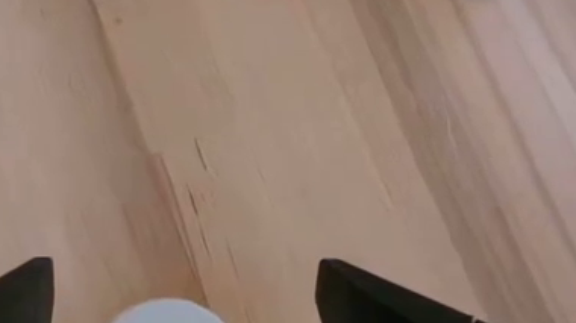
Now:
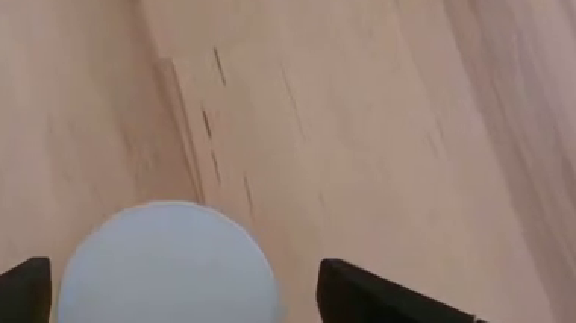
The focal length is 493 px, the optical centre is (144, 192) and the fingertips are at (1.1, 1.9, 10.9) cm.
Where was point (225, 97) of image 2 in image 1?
[207, 179]
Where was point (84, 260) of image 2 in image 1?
out of view
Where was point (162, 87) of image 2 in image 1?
[155, 177]
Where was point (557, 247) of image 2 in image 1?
[494, 280]
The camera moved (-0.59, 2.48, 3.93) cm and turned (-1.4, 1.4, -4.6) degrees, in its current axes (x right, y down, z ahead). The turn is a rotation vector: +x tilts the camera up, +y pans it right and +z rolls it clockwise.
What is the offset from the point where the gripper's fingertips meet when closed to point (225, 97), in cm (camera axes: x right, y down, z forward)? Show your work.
Match in image 1: (207, 179)
Lens distortion: small
With the camera's turn undone = (207, 179) rotated by (1.4, -1.4, 4.6) degrees = (196, 172)
Shift in y = 172 - 97 = 75 px
Pixels from centre = 172 - 192 = -20 px
Depth = (focal length * move down - pixels from centre * move ahead) / shift = (493 * 2.48 - (-20) * 3.93) / 75 = (1222.64 - (-78.6)) / 75 = 1301.24 / 75 = 17.3 cm
Right of the camera = (x - centre x) * depth / focal length = (225 - 144) * 17.3 / 493 = 2.8 cm
Down from the camera = (y - centre y) * depth / focal length = (97 - 192) * 17.3 / 493 = -3.3 cm
From the fingertips = (right, down, depth) - fingertips = (2.8, -3.3, 17.3) - (1.1, 1.9, 10.9) = (1.7, -5.2, 6.4) cm
If I closed now, would that point be between the fingertips? no
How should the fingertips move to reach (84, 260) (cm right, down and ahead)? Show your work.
Match in image 1: out of view, so can't triangulate
Depth by eye ≈ 9.3 cm
Right of the camera = (x - centre x) * depth / focal length = (84 - 144) * 9.3 / 493 = -1.1 cm
Down from the camera = (y - centre y) * depth / focal length = (260 - 192) * 9.3 / 493 = 1.3 cm
From the fingertips = (right, down, depth) - fingertips = (-1.1, 1.3, 9.3) - (1.1, 1.9, 10.9) = (-2.2, -0.6, -1.6) cm
If I closed now, would that point be between the fingertips? maybe
